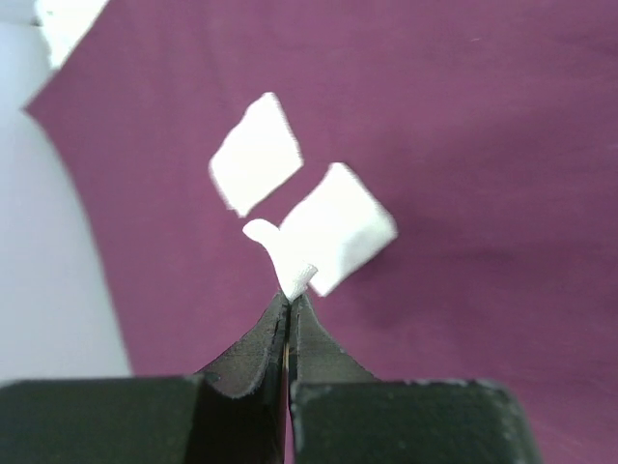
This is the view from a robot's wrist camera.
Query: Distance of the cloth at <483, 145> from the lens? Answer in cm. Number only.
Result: 15.3
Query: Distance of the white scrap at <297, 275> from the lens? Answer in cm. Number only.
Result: 13.7
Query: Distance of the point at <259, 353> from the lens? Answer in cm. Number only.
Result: 8.7
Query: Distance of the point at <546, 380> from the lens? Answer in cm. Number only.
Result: 15.7
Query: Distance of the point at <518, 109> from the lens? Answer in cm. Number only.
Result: 14.3
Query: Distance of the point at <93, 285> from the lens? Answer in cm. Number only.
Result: 44.9
